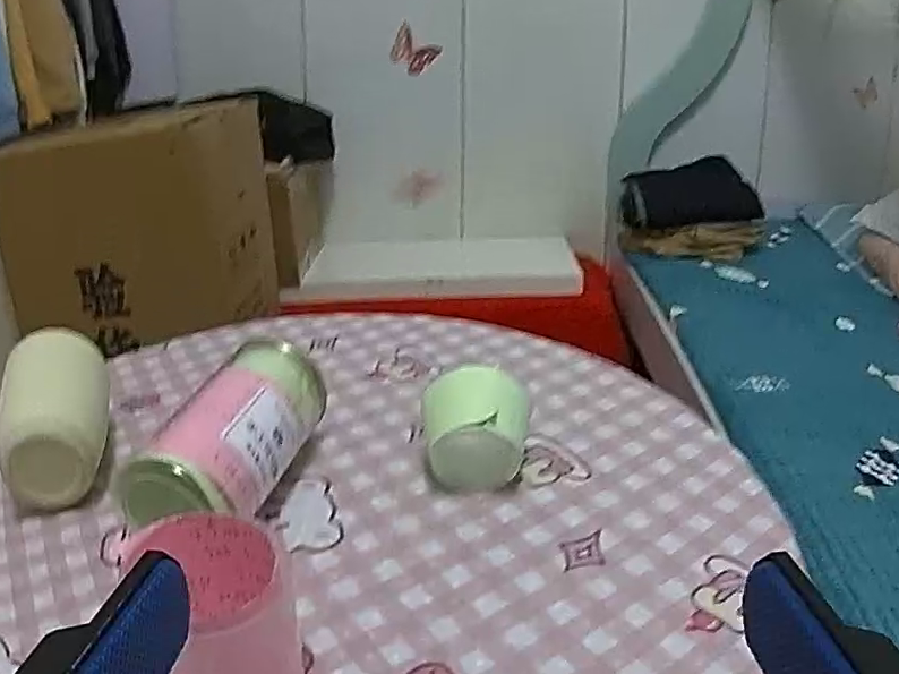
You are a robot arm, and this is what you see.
Suppose the pink cup at (237, 673) is to be moved into the small green cup at (476, 411)'s column of the photo. Is the needed shift toward the right?
=> yes
If the pink cup at (237, 673) and the small green cup at (476, 411) swapped places, on which side of the small green cup at (476, 411) would the pink cup at (237, 673) then be in the image, left or right?
=> right
If the items were numbered upward starting from the bottom of the picture, which of the small green cup at (476, 411) or the pink cup at (237, 673) gets the smaller number?
=> the pink cup
